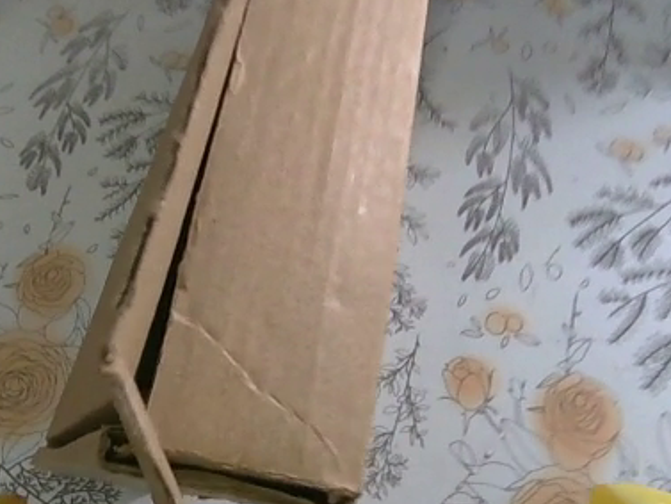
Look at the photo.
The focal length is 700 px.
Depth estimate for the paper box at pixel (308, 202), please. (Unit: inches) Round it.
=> roughly 5 in
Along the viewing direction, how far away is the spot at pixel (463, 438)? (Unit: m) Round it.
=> roughly 0.24 m
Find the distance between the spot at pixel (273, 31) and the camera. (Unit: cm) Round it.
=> roughly 12 cm
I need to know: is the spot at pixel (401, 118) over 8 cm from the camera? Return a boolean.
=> true
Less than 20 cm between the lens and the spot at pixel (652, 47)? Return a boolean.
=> false
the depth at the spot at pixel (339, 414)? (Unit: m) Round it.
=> roughly 0.11 m
